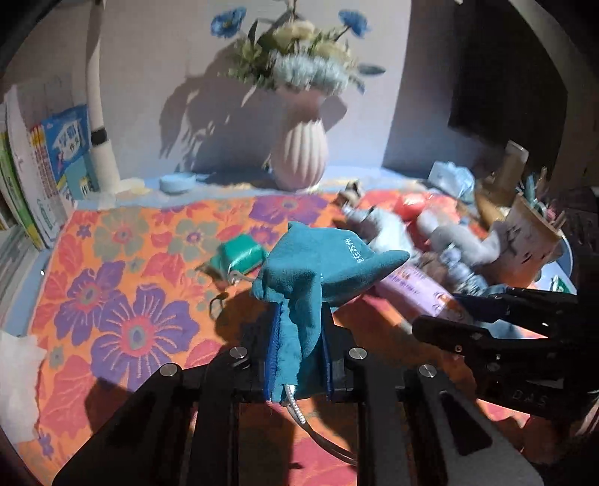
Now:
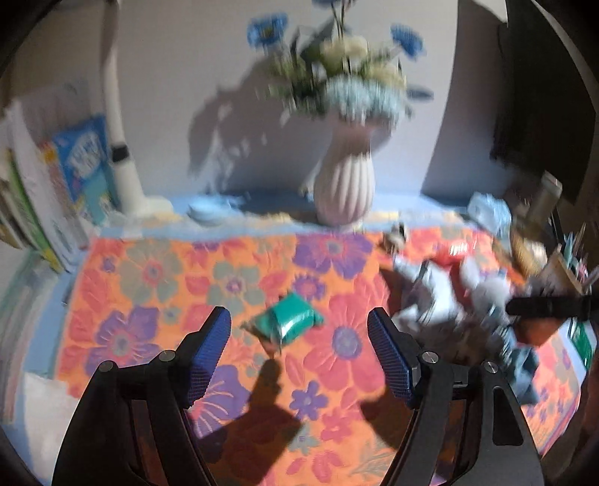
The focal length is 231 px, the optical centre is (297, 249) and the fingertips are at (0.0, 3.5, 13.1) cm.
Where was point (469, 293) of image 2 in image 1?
[429, 241]
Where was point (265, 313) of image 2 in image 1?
[217, 253]
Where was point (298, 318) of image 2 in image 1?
[246, 253]
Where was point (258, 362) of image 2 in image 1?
[208, 298]
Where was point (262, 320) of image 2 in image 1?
[213, 259]
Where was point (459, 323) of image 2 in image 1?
[416, 259]
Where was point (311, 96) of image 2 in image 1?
[266, 74]
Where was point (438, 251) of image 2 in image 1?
[395, 207]
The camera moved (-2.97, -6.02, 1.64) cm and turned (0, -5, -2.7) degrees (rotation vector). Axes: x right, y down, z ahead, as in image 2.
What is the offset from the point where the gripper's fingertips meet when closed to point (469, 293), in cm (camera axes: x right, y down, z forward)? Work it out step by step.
Same point in image 1: (429, 241)
Lens distortion: too large to triangulate
Depth: about 22.6 cm
Right of the camera: about 21.6 cm
Down from the camera: about 5.5 cm
Offset = (right, down, depth) - fingertips = (21.6, 5.5, 22.6) - (0.0, 3.5, 13.1) = (21.6, 2.0, 9.5) cm
Between the fingers? no
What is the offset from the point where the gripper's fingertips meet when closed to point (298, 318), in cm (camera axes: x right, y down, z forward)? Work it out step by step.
Same point in image 1: (246, 253)
Lens distortion: small
Without the rotation = (246, 253) rotated by (0, 5, 2.7) degrees = (267, 251)
Shift in y = 251 - 318 = -67 px
Pixels from centre = 251 - 249 = 2 px
Depth = (focal length * move down - pixels from centre * move ahead) / shift = (231 * (-6.02) - 2 * 1.64) / (-67) = (-1390.62 - 3.28) / (-67) = -1393.9 / (-67) = 20.8 cm
Right of the camera: about 0.1 cm
Down from the camera: about 6.4 cm
Offset = (right, down, depth) - fingertips = (0.1, 6.4, 20.8) - (0.0, 3.5, 13.1) = (0.1, 2.9, 7.7) cm
Between the fingers? no
